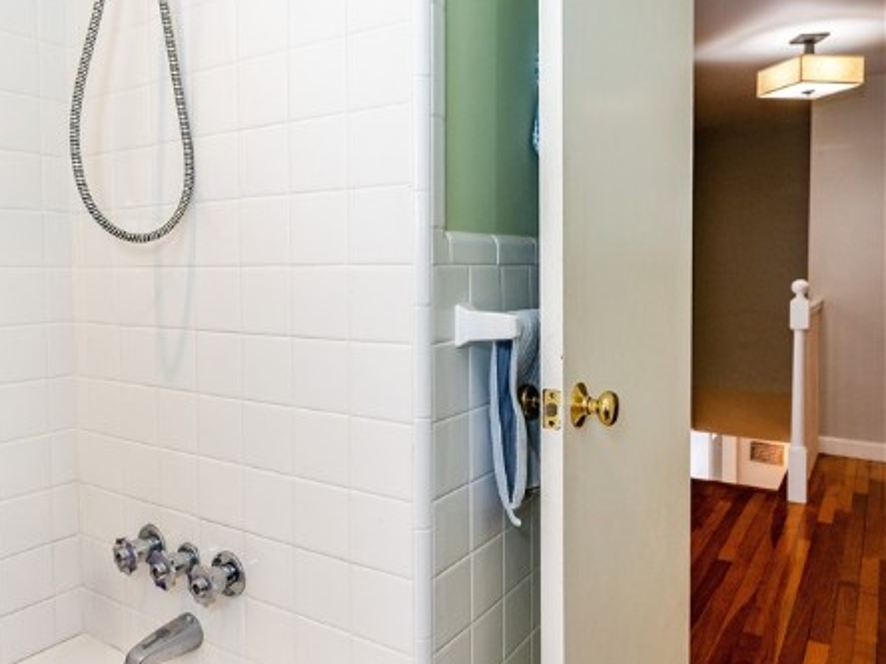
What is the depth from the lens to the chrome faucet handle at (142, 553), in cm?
125.2
